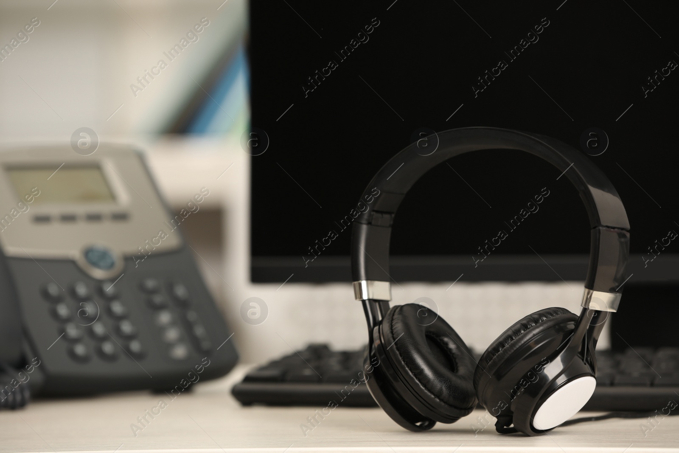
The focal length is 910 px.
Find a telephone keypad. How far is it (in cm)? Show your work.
Position in the image: (118, 321)
Edges: (51, 312), (203, 325)
Apparent size = √((203 - 51)² + (325 - 312)²) = 153 px
Real size ≈ 12.1 cm
Distance from the camera = focal length × real size / apparent size = 910 × 12.1 / 153 = 72.0 cm
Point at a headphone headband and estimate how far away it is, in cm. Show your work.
Position in the image: (489, 139)
Edges: (359, 200), (626, 215)
Apparent size = √((626 - 359)² + (215 - 200)²) = 267 px
Real size ≈ 15.3 cm
Distance from the camera = focal length × real size / apparent size = 910 × 15.3 / 267 = 52.1 cm
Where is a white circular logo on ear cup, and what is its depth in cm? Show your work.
Position in the image: (564, 403)
Edges: (534, 426), (596, 379)
Apparent size = √((596 - 534)² + (426 - 379)²) = 78 px
Real size ≈ 4.2 cm
Distance from the camera = focal length × real size / apparent size = 910 × 4.2 / 78 = 49.0 cm
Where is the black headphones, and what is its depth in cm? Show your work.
Position in the image: (528, 347)
Edges: (454, 420), (525, 132)
Apparent size = √((525 - 454)² + (420 - 132)²) = 297 px
Real size ≈ 16.7 cm
Distance from the camera = focal length × real size / apparent size = 910 × 16.7 / 297 = 51.2 cm
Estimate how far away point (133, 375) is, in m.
0.697
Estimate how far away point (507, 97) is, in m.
0.799
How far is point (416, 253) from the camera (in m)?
0.808
